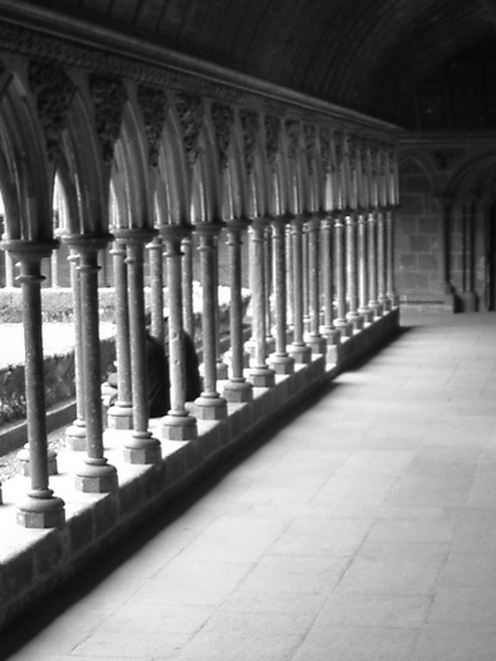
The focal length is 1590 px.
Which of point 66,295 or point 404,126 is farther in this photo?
point 404,126

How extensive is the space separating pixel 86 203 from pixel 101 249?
433 millimetres

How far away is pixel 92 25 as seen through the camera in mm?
9392

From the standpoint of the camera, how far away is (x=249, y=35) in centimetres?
1405

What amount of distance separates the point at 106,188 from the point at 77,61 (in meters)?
0.95

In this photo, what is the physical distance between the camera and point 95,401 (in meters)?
9.86

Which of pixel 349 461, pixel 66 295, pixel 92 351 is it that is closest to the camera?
pixel 92 351

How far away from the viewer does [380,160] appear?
24.5m

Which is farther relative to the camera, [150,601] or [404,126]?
[404,126]

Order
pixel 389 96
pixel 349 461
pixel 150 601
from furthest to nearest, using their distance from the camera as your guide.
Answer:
1. pixel 389 96
2. pixel 349 461
3. pixel 150 601

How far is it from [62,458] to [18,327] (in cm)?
568

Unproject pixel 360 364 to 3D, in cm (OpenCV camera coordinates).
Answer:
(138, 41, 1944)

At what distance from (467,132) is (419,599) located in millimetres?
20944

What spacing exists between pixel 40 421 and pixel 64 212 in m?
1.60

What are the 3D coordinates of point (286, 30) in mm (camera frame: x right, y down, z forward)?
(373, -2853, 15506)

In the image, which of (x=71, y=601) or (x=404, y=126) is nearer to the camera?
(x=71, y=601)

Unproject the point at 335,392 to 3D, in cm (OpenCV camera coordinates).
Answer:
(92, 65, 1681)

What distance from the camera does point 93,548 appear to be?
916cm

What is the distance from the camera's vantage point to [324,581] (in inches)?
337

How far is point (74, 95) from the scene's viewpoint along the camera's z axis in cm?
964

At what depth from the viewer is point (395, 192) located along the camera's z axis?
84.4 feet

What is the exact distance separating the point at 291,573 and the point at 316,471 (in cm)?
327

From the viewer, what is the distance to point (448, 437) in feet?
44.2
